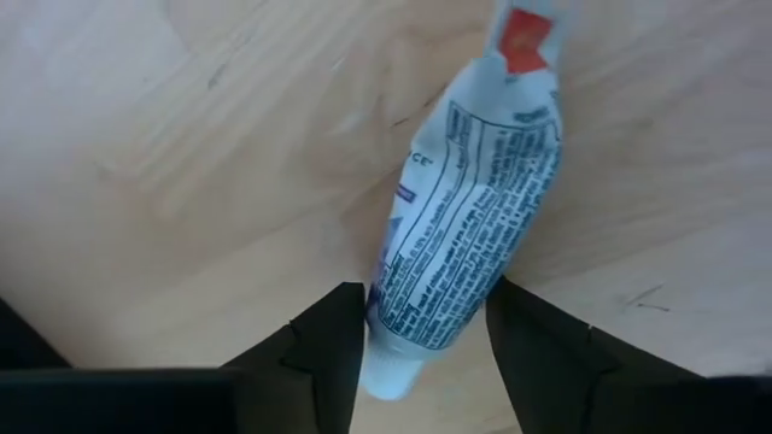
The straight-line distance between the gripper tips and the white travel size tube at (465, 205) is 40 mm.
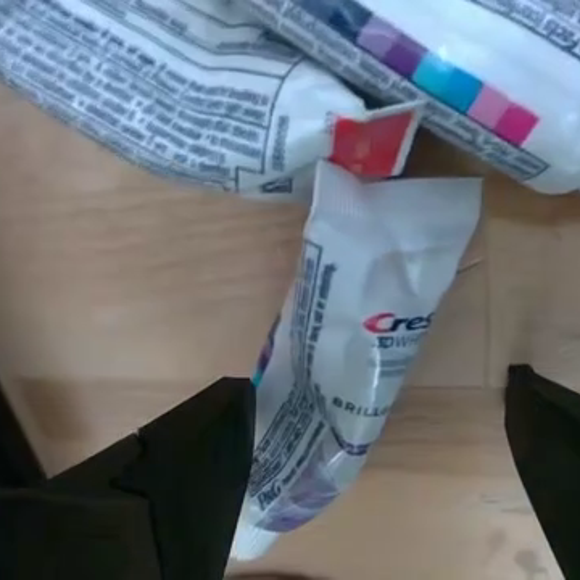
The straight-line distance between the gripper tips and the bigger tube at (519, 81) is 67 mm.
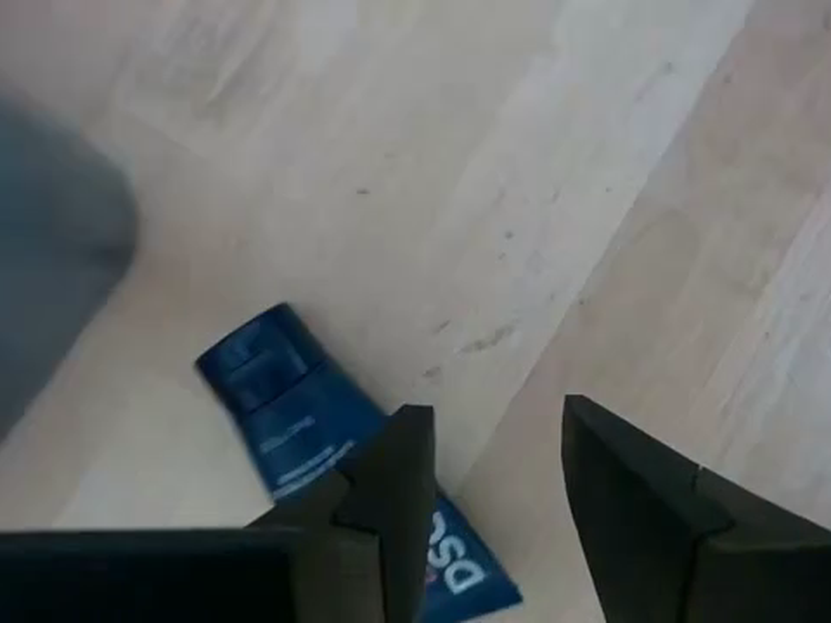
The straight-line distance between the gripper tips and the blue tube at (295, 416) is 54 mm.
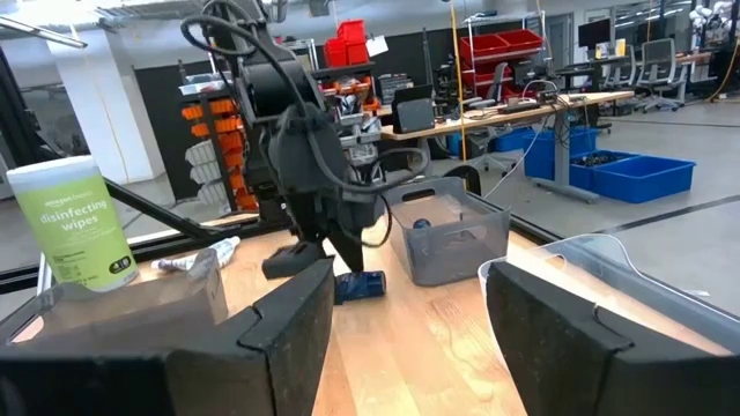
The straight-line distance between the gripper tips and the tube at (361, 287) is 365 mm.
